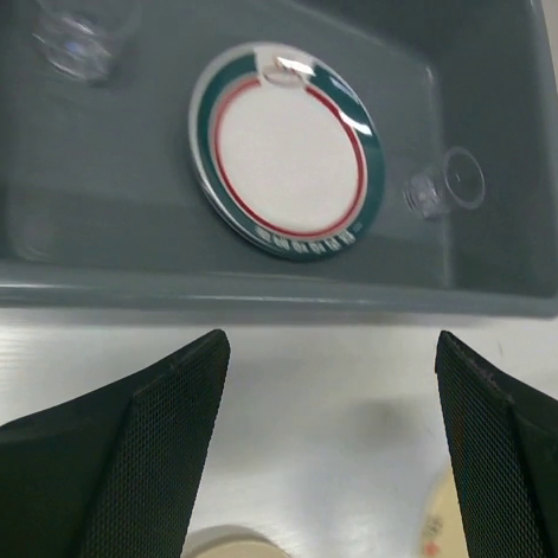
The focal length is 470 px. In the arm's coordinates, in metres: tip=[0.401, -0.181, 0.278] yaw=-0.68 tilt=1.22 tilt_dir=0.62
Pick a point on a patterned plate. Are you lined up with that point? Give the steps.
Patterned plate: pixel (289, 159)
Spot straight below the gripper: (142, 375)
Offset right in the picture ≈ 0.103 m
Offset up in the picture ≈ 0.205 m
Picture right, in the arm's axes = (cos(yaw), sin(yaw)) = (cos(-0.68), sin(-0.68)) = (0.778, -0.629)
Picture up, in the arm's axes = (-sin(yaw), cos(yaw)) = (0.629, 0.778)
Move = offset right × picture right + offset up × picture up = 0.103 × (0.778, -0.629) + 0.205 × (0.629, 0.778) = (0.209, 0.095) m
New position = tip + move = (0.401, -0.181) + (0.209, 0.095) = (0.610, -0.086) m
Length of the move = √(0.209² + 0.095²) = 0.230 m
Lined up (within 0.02 m)? 0.230 ≥ 0.02, so no
